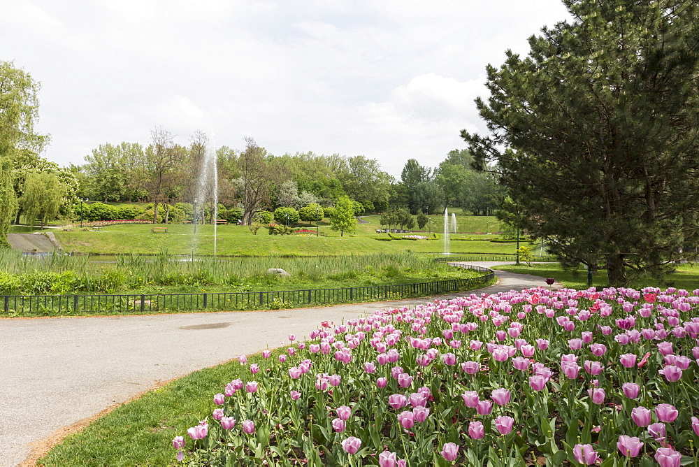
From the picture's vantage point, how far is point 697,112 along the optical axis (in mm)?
9820

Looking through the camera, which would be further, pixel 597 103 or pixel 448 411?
pixel 597 103

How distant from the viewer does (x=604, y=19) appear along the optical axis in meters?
12.5

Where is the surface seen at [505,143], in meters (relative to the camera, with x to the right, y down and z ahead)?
(5.06, -2.92, 13.60)

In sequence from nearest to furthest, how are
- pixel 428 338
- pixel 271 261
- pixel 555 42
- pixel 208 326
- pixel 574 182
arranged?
pixel 428 338, pixel 208 326, pixel 574 182, pixel 555 42, pixel 271 261

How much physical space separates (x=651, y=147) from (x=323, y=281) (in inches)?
472

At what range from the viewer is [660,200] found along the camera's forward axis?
40.8 ft

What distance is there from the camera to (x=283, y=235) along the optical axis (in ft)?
150

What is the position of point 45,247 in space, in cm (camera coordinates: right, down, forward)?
(-2292, 108, 3145)

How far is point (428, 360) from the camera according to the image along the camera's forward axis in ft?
11.2

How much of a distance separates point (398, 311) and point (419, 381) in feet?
7.59

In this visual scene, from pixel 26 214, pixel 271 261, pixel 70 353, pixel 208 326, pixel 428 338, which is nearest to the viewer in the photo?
pixel 428 338

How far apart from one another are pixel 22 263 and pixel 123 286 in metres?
3.94

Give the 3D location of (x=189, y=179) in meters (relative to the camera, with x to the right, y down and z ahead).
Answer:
(-21.78, -7.39, 56.97)

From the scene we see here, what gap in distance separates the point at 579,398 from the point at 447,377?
979 mm

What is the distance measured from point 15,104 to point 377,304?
2557cm

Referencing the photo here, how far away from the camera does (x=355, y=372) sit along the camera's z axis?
153 inches

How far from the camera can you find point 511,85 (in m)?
11.7

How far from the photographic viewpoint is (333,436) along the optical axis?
299cm

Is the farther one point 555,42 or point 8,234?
point 8,234

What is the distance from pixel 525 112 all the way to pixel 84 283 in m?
14.4

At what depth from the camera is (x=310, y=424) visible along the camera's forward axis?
283 cm

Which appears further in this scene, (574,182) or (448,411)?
(574,182)
